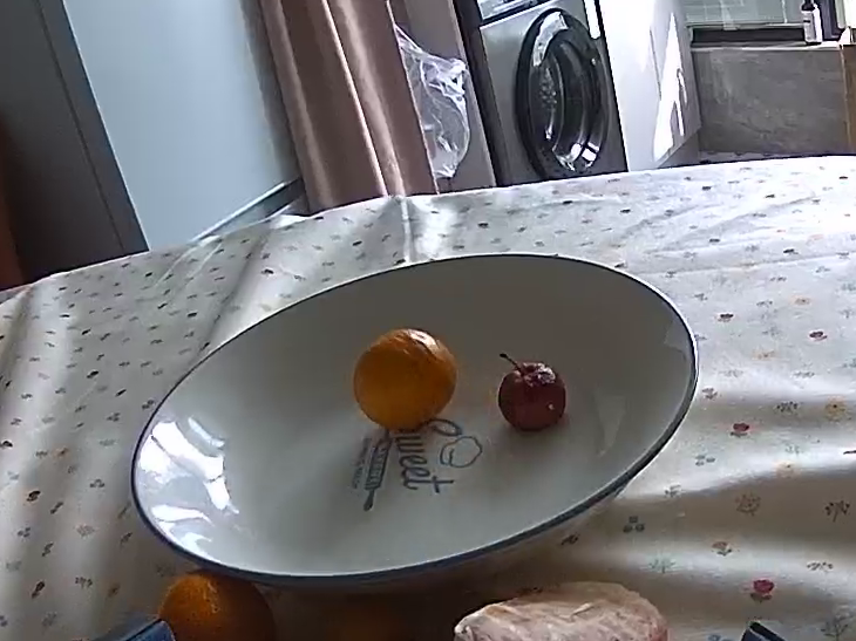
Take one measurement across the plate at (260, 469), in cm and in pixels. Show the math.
True span ≈ 19.6 cm
Edge pixels: (132, 484), (695, 361)
Span in pixels = sqrt((695 - 132)^2 + (484 - 361)^2) = 576 px
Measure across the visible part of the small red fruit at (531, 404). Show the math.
True span ≈ 2.6 cm
Edge pixels: (528, 432), (536, 362)
Span in pixels = sqrt((536 - 528)^2 + (432 - 362)^2) = 70 px
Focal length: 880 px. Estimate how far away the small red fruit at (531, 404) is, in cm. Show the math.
Depth = focal length * true span / span in pixels = 880 * 2.6 / 70 = 32.7 cm
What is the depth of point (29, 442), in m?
0.409
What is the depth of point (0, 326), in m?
0.574
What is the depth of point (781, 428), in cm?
29.6
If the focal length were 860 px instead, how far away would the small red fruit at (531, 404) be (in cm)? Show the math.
Depth = focal length * true span / span in pixels = 860 * 2.6 / 70 = 31.9 cm
